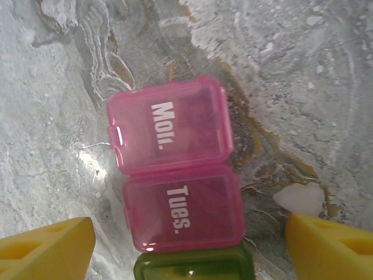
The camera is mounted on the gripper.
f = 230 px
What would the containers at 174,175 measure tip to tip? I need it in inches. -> About 1.6in.
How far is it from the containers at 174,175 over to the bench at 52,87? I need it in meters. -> About 0.072m.
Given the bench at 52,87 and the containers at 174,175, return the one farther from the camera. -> The bench.
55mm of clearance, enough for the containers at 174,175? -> Yes.
